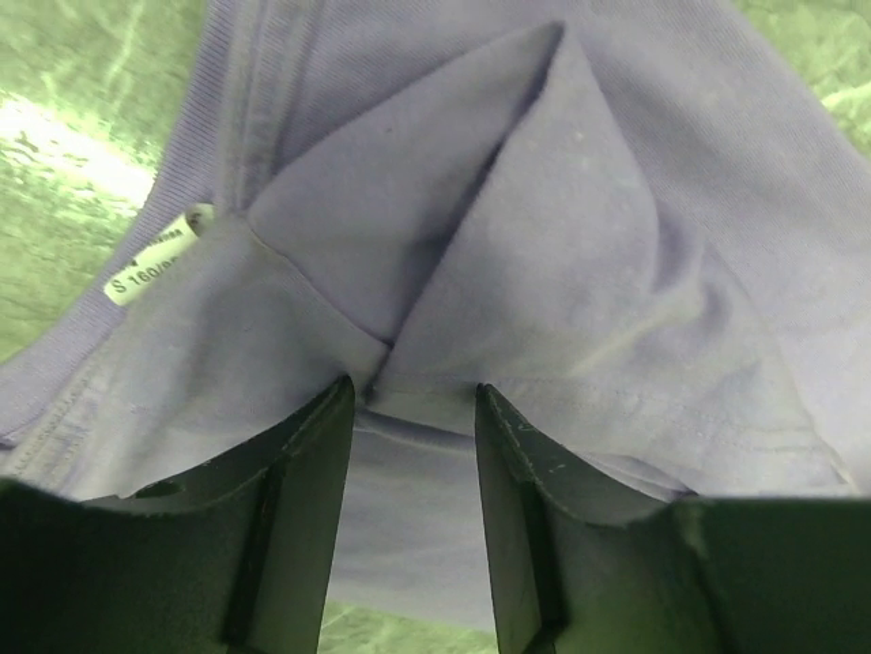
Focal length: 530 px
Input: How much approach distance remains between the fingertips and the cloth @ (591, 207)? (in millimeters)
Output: roughly 30 millimeters
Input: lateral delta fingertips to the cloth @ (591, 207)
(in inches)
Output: 1.8 inches right
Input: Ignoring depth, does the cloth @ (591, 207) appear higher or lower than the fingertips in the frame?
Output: higher
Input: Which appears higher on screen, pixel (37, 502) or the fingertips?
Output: the fingertips
